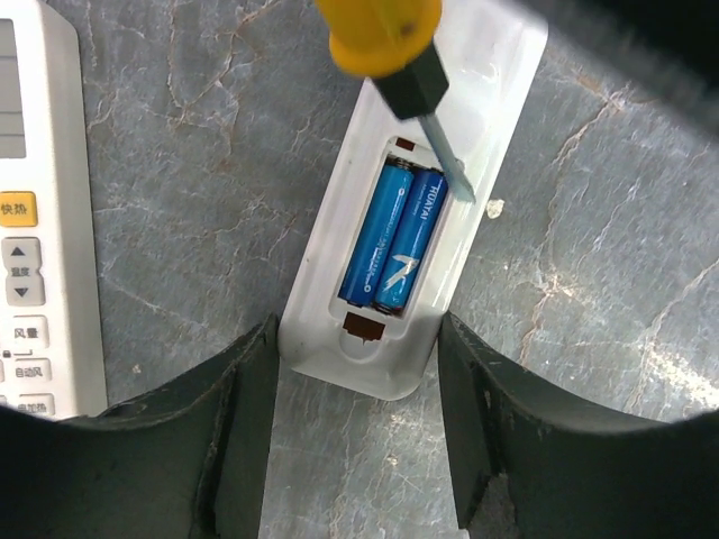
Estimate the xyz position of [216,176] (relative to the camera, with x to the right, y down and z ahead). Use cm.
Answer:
(-5.0, -3.1, 14.6)

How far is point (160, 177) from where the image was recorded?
14.4 cm

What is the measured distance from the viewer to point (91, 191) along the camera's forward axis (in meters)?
0.144

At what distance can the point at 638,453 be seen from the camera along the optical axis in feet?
0.149

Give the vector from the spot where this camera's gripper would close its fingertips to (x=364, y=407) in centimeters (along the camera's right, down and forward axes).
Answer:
(0.2, 2.9, 0.9)

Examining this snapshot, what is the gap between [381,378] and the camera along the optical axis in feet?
0.467

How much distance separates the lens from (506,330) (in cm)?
15.8

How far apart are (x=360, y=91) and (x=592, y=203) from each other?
9.0cm

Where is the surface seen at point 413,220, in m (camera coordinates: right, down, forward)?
(0.015, -0.015, 0.137)

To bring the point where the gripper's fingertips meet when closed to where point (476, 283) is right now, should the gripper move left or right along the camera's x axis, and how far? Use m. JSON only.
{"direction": "right", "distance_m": 0.041}

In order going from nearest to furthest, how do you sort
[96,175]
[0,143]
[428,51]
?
[428,51], [0,143], [96,175]

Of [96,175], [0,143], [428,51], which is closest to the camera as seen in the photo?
[428,51]

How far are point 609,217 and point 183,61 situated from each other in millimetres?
155

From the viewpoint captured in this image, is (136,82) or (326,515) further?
(326,515)

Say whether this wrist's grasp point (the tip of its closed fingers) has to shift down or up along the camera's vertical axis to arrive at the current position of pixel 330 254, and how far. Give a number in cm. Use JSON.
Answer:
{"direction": "up", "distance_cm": 2.4}

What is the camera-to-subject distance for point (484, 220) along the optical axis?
0.153 meters

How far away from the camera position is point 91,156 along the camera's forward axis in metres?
0.142

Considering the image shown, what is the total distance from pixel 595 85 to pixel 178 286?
0.159 m

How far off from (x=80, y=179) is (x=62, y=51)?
3.7 centimetres

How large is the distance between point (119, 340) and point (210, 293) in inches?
1.39

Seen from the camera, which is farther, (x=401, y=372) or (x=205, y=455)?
(x=401, y=372)

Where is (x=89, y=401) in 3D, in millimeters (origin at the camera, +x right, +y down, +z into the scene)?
(-89, 42, 140)

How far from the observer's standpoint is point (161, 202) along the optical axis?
14.5 centimetres

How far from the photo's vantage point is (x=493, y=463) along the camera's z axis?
0.278ft

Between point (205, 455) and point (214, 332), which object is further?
point (214, 332)

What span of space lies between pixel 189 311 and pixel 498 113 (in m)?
0.119

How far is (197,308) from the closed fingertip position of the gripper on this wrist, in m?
0.056
